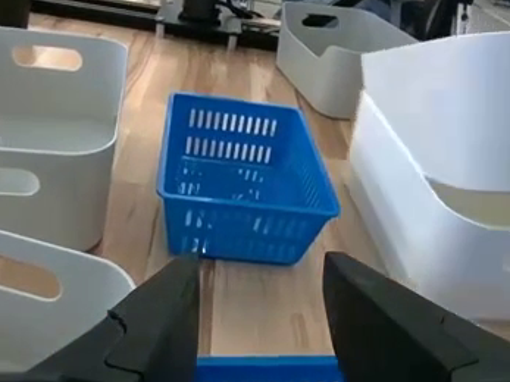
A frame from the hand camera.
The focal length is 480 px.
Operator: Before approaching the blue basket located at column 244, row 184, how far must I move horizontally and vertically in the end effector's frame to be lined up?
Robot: 6 mm right, 74 mm down.
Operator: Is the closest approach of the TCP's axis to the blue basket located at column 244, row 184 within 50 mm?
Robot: no
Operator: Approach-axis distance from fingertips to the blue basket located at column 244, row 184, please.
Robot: About 282 mm.
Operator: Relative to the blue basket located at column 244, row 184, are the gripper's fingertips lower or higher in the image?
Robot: Lower.
